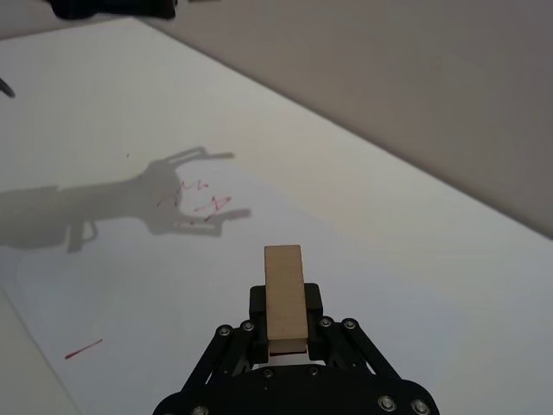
the stamp @ (283, 301) distance from viewpoint (m) = 0.154
viewer distance to the surface at (421, 64) (m) = 0.307
camera-nearest of the surface at (73, 396) and the surface at (418, 391) = surface at (418, 391)
direct distance the surface at (450, 275)–the stamp @ (283, 301) (m) = 0.178
range to the surface at (409, 51) (m) = 0.308
nearer item, the surface at (120, 313) vs the surface at (450, 275) = surface at (120, 313)
camera-to-surface at (175, 93) distance (m) = 0.429
the surface at (418, 391)–the surface at (73, 396) distance (m) = 0.190
